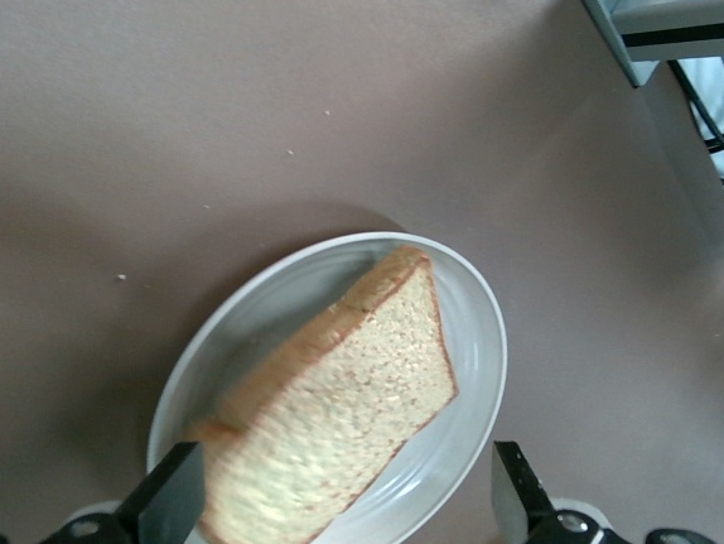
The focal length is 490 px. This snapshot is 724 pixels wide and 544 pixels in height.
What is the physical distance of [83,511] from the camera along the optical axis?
226 millimetres

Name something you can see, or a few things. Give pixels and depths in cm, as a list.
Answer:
- brown bread slice (339,400): 20.4 cm
- beige plate (477,375): 29.9 cm

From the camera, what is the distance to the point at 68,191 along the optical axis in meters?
0.19

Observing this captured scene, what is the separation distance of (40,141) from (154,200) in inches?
1.67

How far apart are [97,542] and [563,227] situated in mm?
308

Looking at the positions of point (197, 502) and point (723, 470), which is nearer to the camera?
point (197, 502)

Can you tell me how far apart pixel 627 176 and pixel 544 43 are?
13.0cm

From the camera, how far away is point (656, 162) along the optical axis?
0.36 m

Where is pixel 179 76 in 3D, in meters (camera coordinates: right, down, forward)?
(-0.071, -0.077, 0.192)

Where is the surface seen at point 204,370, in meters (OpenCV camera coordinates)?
(-0.068, 0.043, 0.215)

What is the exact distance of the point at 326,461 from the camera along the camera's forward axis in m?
0.21

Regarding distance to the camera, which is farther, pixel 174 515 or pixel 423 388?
pixel 423 388

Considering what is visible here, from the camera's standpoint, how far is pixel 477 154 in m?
0.27

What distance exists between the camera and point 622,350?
0.41 m

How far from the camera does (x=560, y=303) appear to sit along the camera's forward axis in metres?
0.35

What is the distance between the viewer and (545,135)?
11.61 inches

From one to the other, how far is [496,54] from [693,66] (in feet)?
0.63

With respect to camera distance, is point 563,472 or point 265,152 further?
point 563,472
